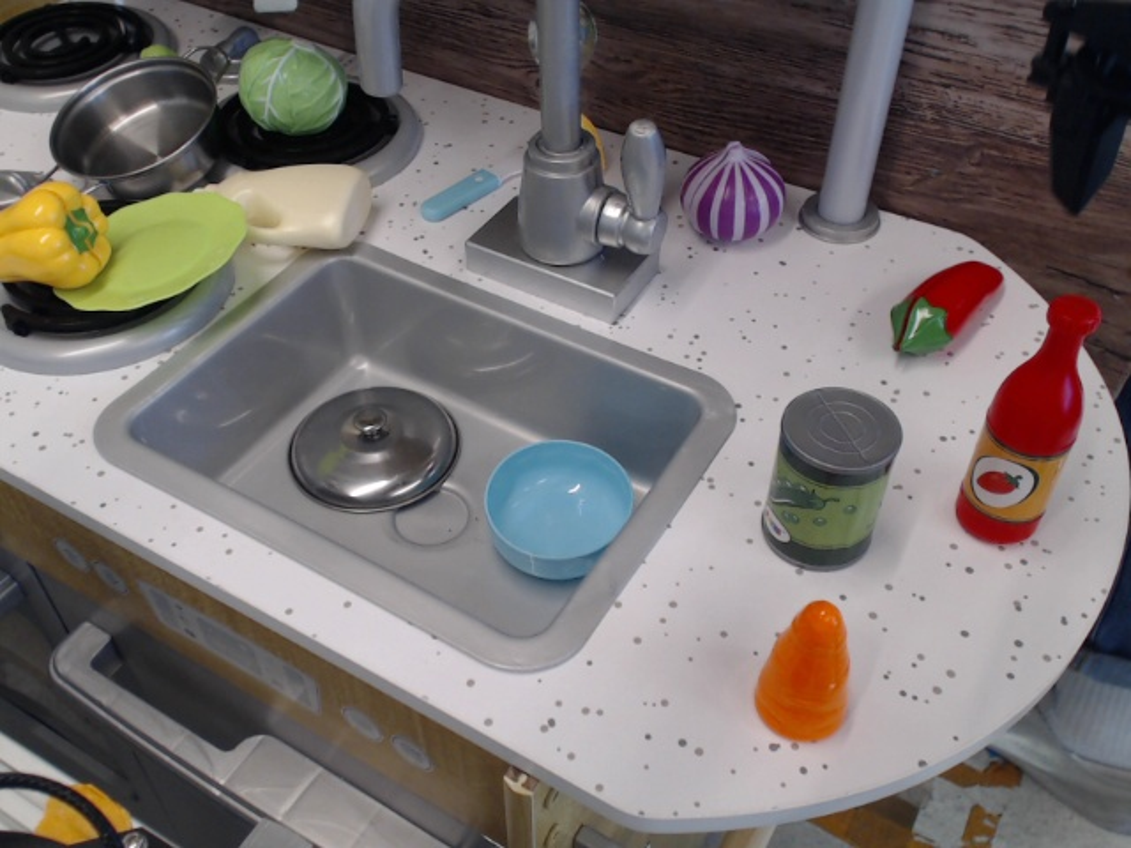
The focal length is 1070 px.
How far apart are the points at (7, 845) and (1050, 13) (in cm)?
37.7
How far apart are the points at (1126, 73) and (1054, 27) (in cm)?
2.9
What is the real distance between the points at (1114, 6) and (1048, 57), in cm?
2.3
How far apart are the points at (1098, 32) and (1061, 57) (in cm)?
2.0
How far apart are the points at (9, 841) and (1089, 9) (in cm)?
38.5
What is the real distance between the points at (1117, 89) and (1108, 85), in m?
0.003
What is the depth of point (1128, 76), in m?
0.34
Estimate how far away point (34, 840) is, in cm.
25.7
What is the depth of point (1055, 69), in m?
0.35
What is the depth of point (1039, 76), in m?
0.36
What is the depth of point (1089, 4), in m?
0.34
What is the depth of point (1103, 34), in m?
0.33
